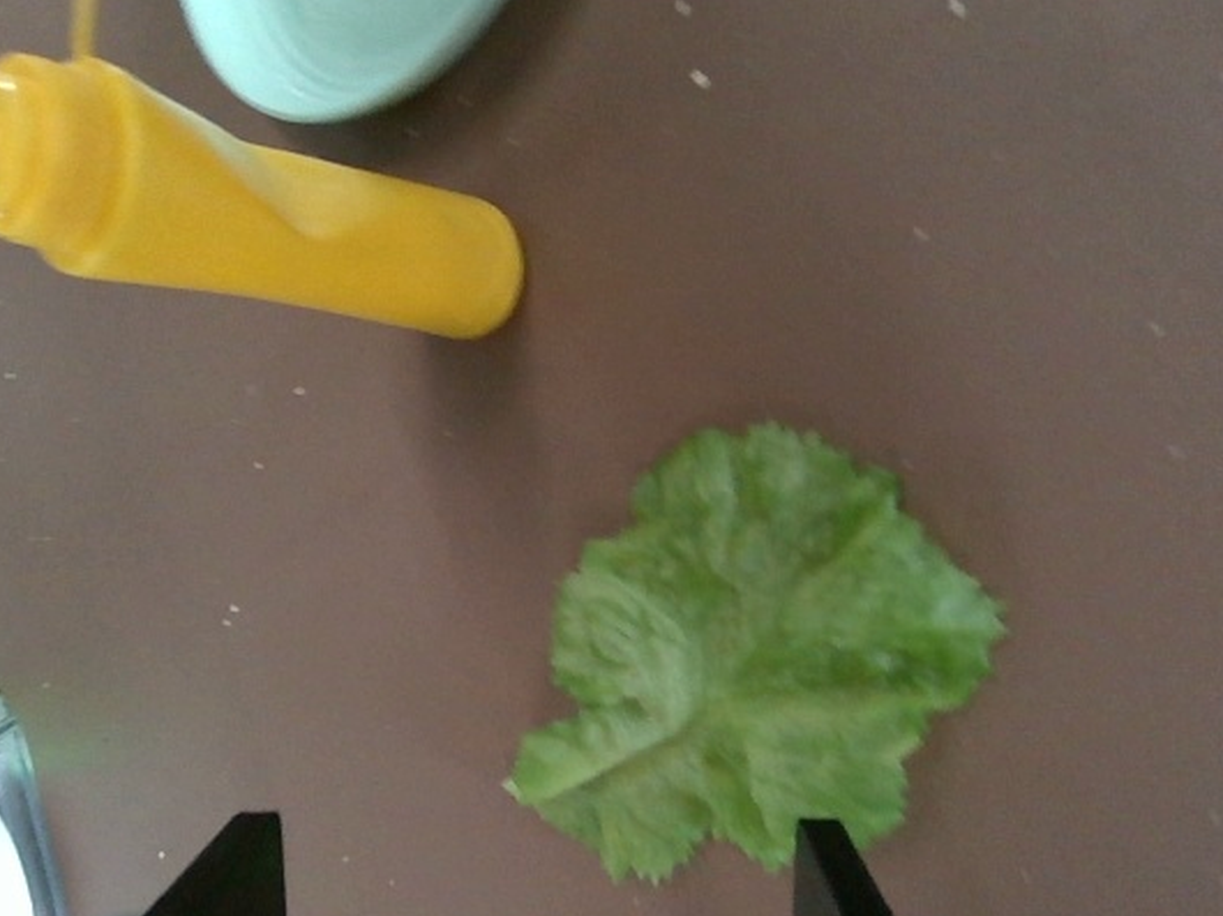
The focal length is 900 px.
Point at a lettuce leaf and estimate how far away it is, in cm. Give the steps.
Location: (762, 647)
Edges: (575, 572), (902, 764)
Apparent span = √((902 − 575)² + (764 − 572)²) = 379 px
Physical span ≈ 10.3 cm
Distance from the camera = focal length × physical span ÷ apparent span = 900 × 10.3 ÷ 379 = 24.5 cm
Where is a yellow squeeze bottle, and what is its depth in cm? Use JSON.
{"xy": [79, 164], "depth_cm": 18.3}
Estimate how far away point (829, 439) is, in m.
0.245
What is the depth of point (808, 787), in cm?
23.4
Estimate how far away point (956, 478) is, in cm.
22.8
